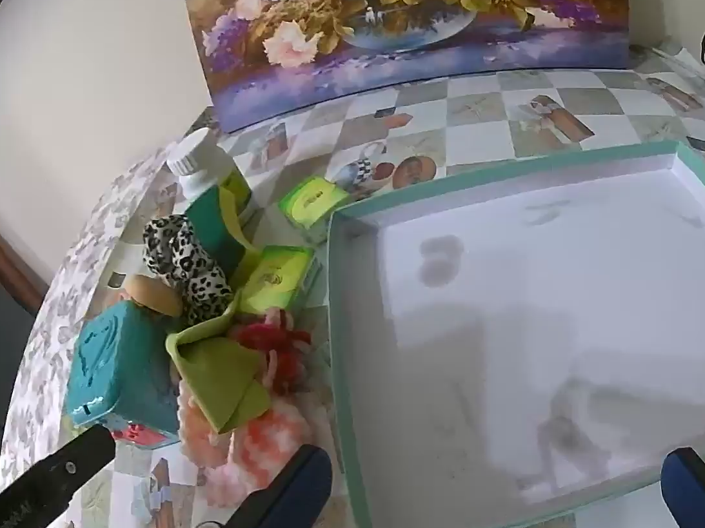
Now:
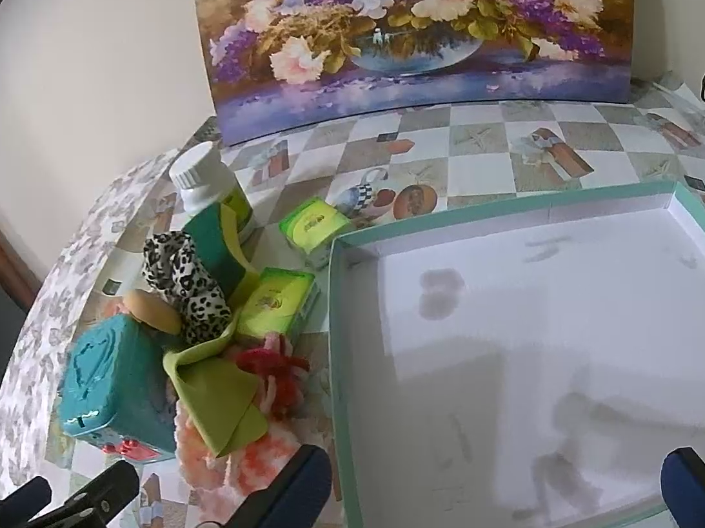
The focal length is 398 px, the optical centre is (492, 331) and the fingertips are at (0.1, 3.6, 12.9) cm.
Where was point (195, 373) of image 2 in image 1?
[196, 351]
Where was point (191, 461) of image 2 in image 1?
[193, 439]
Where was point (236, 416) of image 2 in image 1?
[238, 392]
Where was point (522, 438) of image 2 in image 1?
[526, 402]
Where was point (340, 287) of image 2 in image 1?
[340, 259]
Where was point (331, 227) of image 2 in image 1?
[329, 201]
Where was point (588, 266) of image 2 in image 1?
[590, 228]
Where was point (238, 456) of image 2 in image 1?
[241, 432]
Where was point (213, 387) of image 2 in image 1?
[215, 365]
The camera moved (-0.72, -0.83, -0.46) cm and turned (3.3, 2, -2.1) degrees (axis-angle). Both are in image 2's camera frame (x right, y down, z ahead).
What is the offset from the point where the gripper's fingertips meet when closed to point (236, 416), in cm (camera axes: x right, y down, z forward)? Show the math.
Same point in image 1: (238, 392)
Lens distortion: large, but it has little effect on this depth
Without the rotation = (238, 392) rotated by (-3.3, -2, 2.1) degrees = (213, 407)
Parallax in x = 213 - 236 = -23 px
Pixels from centre = 213 - 492 = -279 px
Depth = (focal length * move right - pixels from centre * move ahead) / parallax = (398 * (-0.72) - (-279) * (-0.46)) / (-23) = (-286.56 - 128.34) / (-23) = -414.9 / (-23) = 18.0 cm
Right of the camera ~ -13.9 cm
Down from the camera ~ 4.6 cm
From the fingertips = (right, down, depth) - fingertips = (-13.9, 4.6, 18.0) - (0.1, 3.6, 12.9) = (-14.0, 1.0, 5.1) cm
Would closing now pinch that exact spot? no
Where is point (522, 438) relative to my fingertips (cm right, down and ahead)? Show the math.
Same point in image 1: (526, 402)
Lens distortion: small
Without the rotation = (526, 402) rotated by (-3.3, -2, 2.1) degrees = (509, 427)
Parallax in x = 509 - 522 = -13 px
Pixels from centre = 509 - 492 = 17 px
Depth = (focal length * move right - pixels from centre * move ahead) / parallax = (398 * (-0.72) - 17 * (-0.46)) / (-13) = (-286.56 - (-7.82)) / (-13) = -278.74 / (-13) = 21.4 cm
Right of the camera = (x - centre x) * depth / focal length = (522 - 492) * 21.4 / 398 = 1.6 cm
Down from the camera = (y - centre y) * depth / focal length = (438 - 331) * 21.4 / 398 = 5.8 cm
From the fingertips = (right, down, depth) - fingertips = (1.6, 5.8, 21.4) - (0.1, 3.6, 12.9) = (1.5, 2.2, 8.5) cm
Would closing now pinch that exact spot? no
